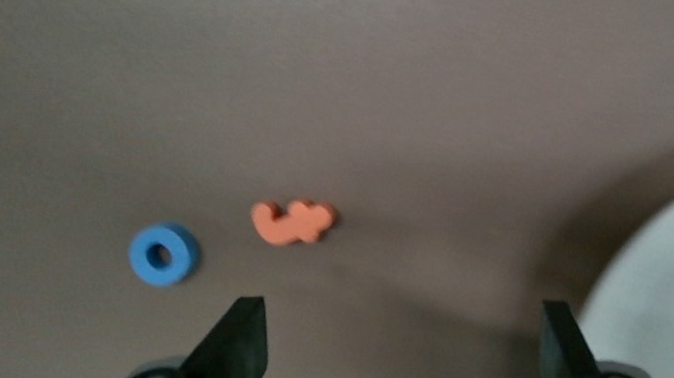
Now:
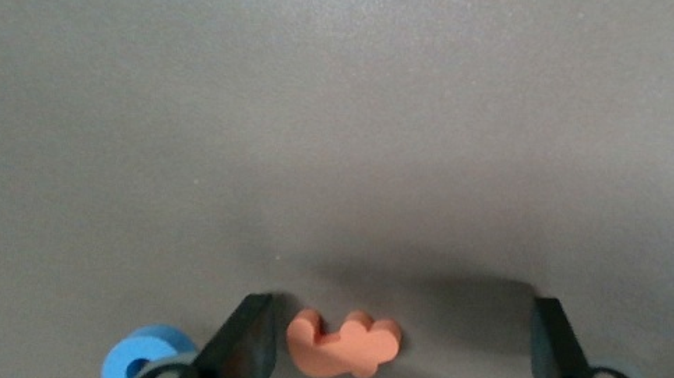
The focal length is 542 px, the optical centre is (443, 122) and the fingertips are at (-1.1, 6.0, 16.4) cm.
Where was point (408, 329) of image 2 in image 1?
[340, 206]
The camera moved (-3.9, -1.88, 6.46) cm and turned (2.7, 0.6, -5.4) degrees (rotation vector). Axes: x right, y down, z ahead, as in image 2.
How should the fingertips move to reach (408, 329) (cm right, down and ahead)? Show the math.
In image 1: (340, 206)
Lens distortion: small
Corrected for the turn = (340, 206) rotated by (-2.7, -0.6, 5.4) degrees = (325, 222)
Parallax in y = 222 - 329 = -107 px
Pixels from centre = 222 - 122 = 100 px
Depth = (focal length × move down - pixels from centre × move ahead) / parallax = (542 × (-1.88) - 100 × 6.46) / (-107) = (-1018.96 - 646) / (-107) = -1664.96 / (-107) = 15.6 cm
Right of the camera = (x - centre x) × depth / focal length = (408 - 443) × 15.6 / 542 = -1.0 cm
Down from the camera = (y - centre y) × depth / focal length = (329 - 122) × 15.6 / 542 = 6.0 cm
From the fingertips = (right, down, depth) - fingertips = (-1.0, 6.0, 15.6) - (-1.1, 6.0, 16.4) = (0.1, 0.0, -0.8) cm
Would the fingertips close on that exact spot? yes
